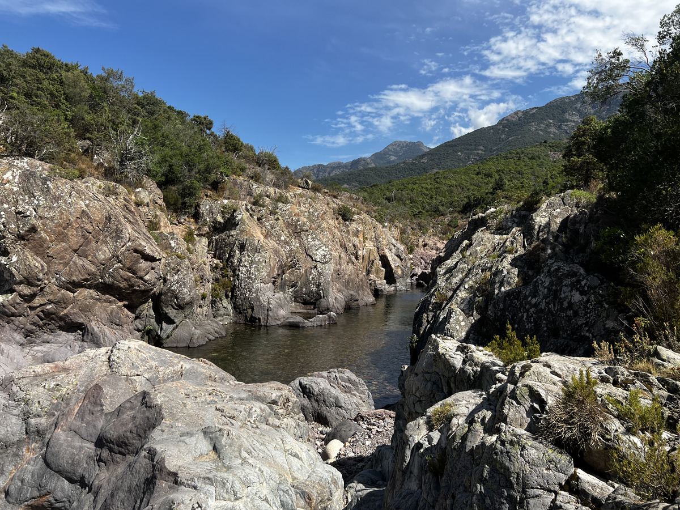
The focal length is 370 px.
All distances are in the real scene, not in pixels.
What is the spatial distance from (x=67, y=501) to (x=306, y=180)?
1925 inches

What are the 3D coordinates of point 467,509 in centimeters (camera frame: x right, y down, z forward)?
(152, 303, 437)

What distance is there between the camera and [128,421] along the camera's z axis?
849 centimetres

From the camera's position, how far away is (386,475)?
8773mm

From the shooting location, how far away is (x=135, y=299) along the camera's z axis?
23109 millimetres

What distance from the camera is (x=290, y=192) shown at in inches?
1843

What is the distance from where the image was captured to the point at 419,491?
584cm

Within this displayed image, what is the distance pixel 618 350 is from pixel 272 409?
870cm

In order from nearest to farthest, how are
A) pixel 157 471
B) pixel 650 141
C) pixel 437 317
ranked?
pixel 157 471 → pixel 650 141 → pixel 437 317

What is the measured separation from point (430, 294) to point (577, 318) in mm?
8345

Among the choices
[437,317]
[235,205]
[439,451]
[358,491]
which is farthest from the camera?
[235,205]

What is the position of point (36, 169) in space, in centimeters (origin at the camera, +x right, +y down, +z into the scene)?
(-1642, -461, 1988)

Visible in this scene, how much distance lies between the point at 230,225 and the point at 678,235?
108 ft

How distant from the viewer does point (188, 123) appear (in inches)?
2013

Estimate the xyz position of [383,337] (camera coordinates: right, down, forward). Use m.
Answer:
(3.37, 6.41, 28.58)

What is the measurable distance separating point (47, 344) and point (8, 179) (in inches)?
337

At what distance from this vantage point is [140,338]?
23.4 meters

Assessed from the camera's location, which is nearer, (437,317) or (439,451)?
(439,451)

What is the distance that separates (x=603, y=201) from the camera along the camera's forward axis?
1439 centimetres

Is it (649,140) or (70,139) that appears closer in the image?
(649,140)

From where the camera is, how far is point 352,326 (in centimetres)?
3219

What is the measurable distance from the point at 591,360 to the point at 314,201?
4474cm
